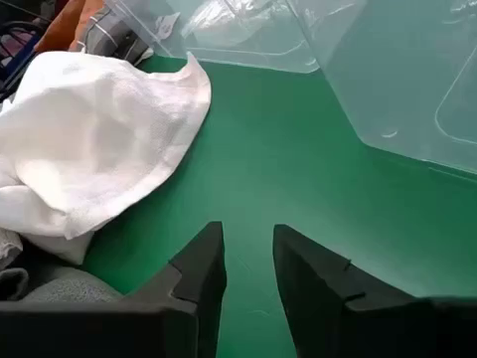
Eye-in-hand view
hand lateral shift for the cloth @ <86, 143> = Left 10.6 cm.
remaining stroke from the jaw tips to the cloth @ <86, 143> = 13.7 cm.
